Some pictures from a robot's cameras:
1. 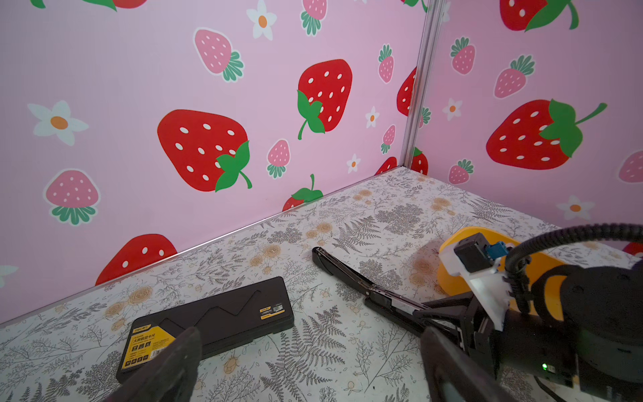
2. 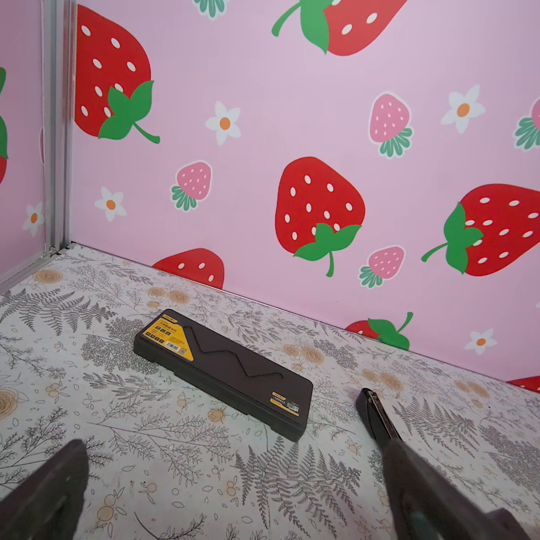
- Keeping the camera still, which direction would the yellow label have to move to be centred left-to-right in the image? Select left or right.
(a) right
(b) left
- (a) right
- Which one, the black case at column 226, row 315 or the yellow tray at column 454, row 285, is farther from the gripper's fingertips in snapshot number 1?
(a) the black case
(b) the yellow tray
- (b) the yellow tray
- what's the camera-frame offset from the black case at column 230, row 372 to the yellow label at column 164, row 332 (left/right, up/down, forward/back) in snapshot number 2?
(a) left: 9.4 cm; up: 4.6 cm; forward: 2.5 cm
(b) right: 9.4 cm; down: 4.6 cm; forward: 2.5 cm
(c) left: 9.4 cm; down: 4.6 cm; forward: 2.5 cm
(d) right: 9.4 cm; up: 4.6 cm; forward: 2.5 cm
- (a) left: 9.4 cm; up: 4.6 cm; forward: 2.5 cm
